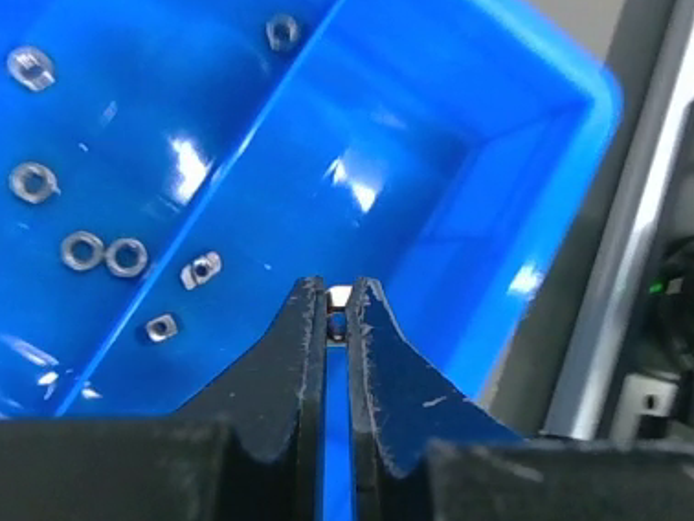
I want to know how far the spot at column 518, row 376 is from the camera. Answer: 31.8 cm
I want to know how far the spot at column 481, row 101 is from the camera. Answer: 26.1 cm
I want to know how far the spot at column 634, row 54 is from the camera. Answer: 35.1 cm
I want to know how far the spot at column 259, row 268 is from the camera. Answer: 26.8 cm
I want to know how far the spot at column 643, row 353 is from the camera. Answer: 31.6 cm
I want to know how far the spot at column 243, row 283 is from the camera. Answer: 26.6 cm
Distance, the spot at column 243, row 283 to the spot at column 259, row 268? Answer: 0.8 cm
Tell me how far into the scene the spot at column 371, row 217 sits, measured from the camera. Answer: 28.4 cm
